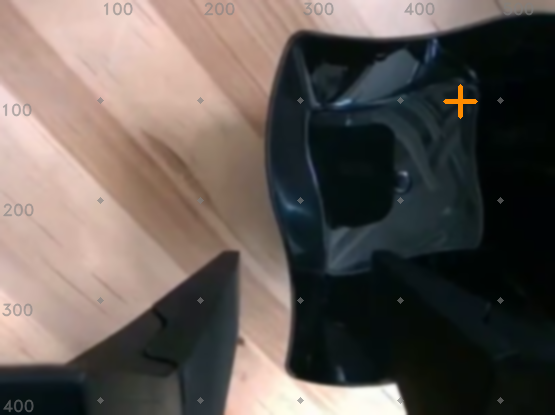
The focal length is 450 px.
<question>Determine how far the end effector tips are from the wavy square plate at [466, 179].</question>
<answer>55mm</answer>
